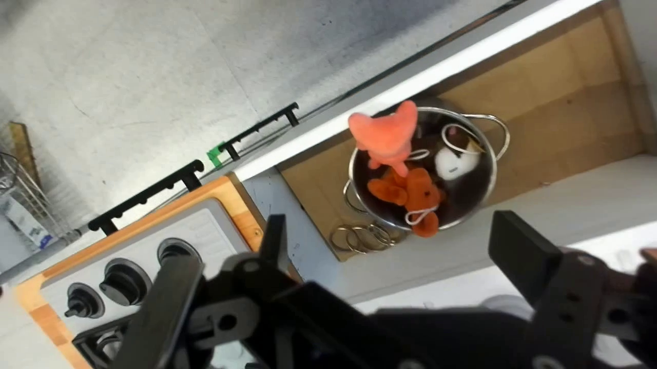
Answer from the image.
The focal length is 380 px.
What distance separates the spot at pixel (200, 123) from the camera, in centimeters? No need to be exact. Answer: 98cm.
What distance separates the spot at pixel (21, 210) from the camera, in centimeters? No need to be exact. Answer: 111cm.
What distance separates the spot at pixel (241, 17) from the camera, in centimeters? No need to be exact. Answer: 85cm.
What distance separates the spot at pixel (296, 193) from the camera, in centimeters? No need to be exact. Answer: 42cm.
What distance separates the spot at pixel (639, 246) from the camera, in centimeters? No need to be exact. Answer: 26cm.
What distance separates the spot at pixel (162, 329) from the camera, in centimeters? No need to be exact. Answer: 8cm.
